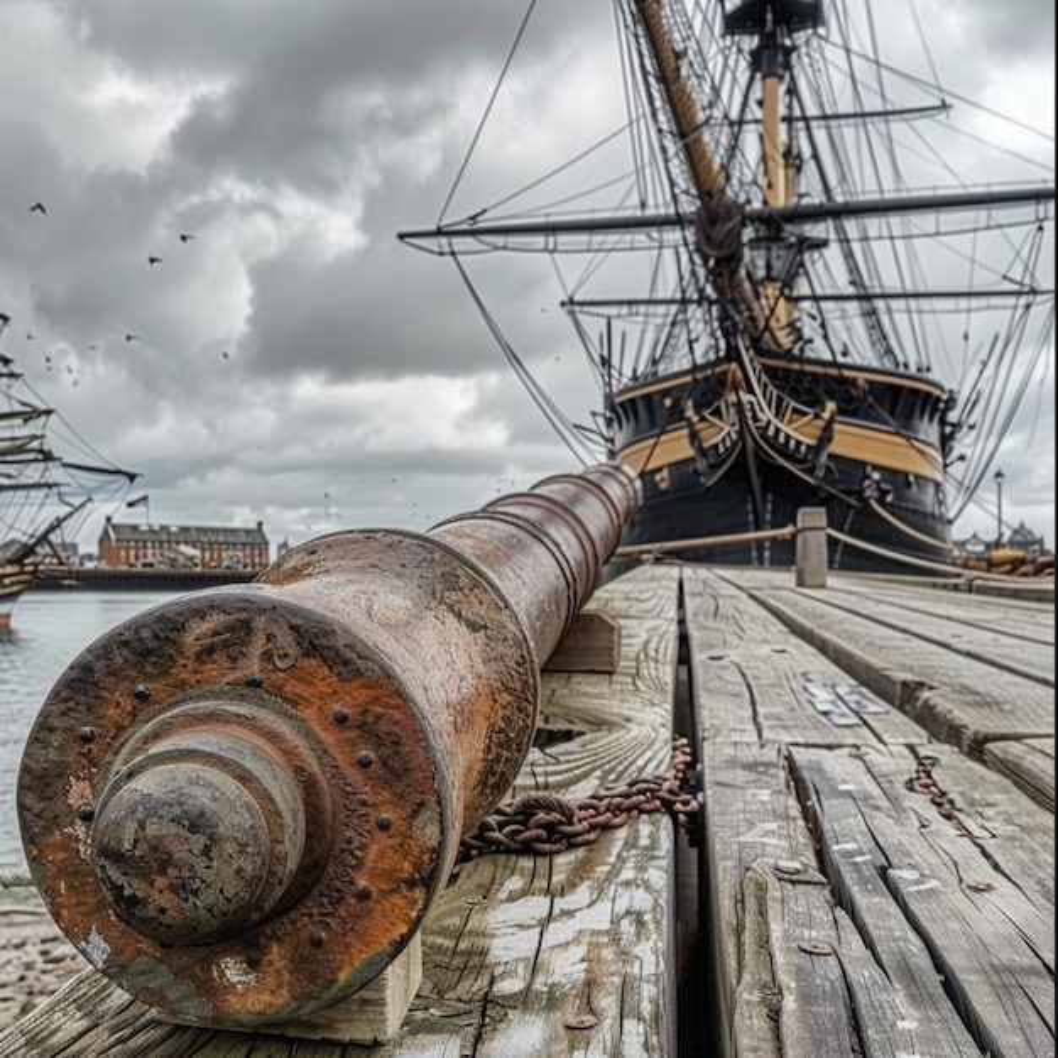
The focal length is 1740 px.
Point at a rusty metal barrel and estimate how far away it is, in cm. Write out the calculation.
Location: (303, 752)
Endpoints: (75, 940), (632, 479)
Size in pixels = sqrt((632 - 75)^2 + (940 - 479)^2) = 723 px
True size: about 81.0 cm
Depth = focal length * true size / size in pixels = 1740 * 81.0 / 723 = 194.9 cm
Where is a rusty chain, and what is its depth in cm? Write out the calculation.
Location: (587, 813)
Endpoints: (460, 845), (698, 783)
Size in pixels = sqrt((698 - 460)^2 + (845 - 783)^2) = 246 px
True size: about 36.8 cm
Depth = focal length * true size / size in pixels = 1740 * 36.8 / 246 = 260.3 cm
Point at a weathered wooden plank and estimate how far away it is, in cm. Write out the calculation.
Location: (741, 844)
Endpoints: (727, 1030), (751, 746)
Size in pixels = sqrt((751 - 727)^2 + (1030 - 746)^2) = 285 px
True size: about 43.3 cm
Depth = focal length * true size / size in pixels = 1740 * 43.3 / 285 = 264.4 cm
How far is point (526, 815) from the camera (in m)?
2.594
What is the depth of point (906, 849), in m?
2.542
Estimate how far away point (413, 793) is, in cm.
192.5
